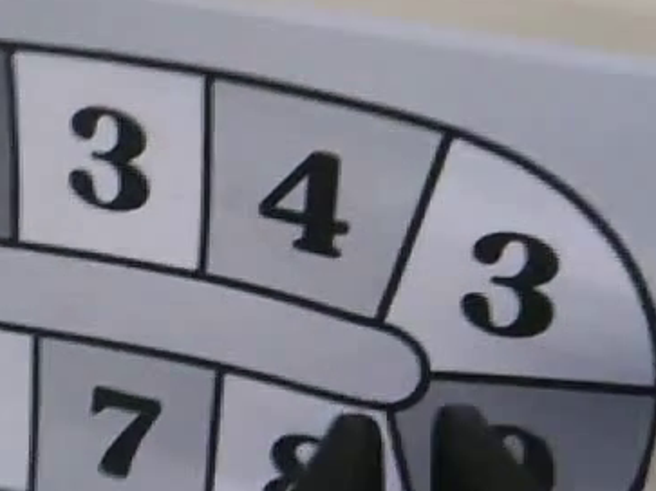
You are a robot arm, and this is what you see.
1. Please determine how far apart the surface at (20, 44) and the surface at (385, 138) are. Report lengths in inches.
about 3.2 inches
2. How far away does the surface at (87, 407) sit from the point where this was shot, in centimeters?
about 21.4 centimeters
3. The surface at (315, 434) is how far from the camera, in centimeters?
about 19.9 centimeters
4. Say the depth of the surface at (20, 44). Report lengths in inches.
about 7.8 inches
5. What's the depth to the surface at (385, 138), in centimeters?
about 17.9 centimeters
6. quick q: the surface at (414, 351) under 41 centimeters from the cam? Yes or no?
yes
